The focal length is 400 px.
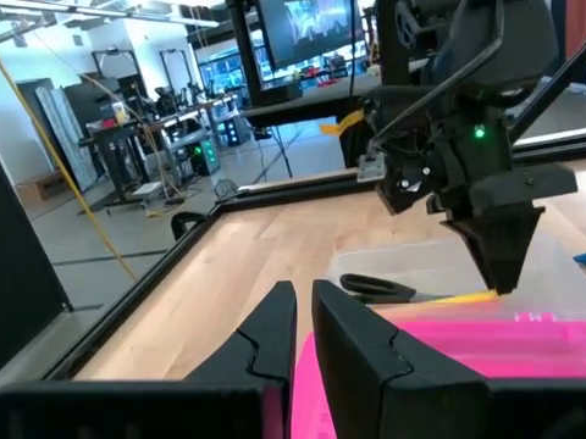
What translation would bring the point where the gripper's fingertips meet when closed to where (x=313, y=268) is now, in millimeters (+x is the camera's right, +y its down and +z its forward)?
(24, 45, 415)

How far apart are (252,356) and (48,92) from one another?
516.0 centimetres

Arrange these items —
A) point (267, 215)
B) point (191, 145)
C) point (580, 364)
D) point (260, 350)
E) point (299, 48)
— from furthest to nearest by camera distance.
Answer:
point (191, 145), point (299, 48), point (267, 215), point (580, 364), point (260, 350)

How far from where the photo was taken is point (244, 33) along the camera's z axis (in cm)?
126.2

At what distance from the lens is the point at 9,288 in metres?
2.127

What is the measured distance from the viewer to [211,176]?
4492 millimetres

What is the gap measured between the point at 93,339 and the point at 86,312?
227.9 centimetres

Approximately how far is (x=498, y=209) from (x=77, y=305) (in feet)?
9.261

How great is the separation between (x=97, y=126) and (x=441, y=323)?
14.686 ft

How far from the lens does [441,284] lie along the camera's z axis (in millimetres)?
418

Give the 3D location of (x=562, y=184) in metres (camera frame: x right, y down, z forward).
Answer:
(0.168, -0.022, 0.259)

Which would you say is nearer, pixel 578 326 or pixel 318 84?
pixel 578 326

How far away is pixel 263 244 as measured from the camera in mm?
635

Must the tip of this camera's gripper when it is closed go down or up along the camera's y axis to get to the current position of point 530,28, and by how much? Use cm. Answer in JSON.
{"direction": "up", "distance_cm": 13.9}

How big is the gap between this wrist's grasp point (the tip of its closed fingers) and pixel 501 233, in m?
0.253

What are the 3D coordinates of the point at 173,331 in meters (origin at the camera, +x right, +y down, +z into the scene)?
(-0.142, 0.132, 0.457)

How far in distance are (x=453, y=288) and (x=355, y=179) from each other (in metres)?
0.399

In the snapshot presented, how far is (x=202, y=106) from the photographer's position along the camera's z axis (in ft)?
15.010

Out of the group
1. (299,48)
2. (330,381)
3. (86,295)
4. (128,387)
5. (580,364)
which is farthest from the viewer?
(86,295)

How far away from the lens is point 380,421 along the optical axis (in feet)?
0.204

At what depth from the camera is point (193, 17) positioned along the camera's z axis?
4808 millimetres

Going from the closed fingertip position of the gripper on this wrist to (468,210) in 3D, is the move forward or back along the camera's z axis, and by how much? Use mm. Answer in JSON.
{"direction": "forward", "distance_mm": 213}

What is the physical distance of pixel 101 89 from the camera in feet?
13.662

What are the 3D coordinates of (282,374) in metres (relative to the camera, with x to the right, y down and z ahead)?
(-0.002, 0.024, 0.060)

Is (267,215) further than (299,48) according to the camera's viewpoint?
No

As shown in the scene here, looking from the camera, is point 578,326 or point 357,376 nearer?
point 357,376

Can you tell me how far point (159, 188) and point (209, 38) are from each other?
198.9 cm
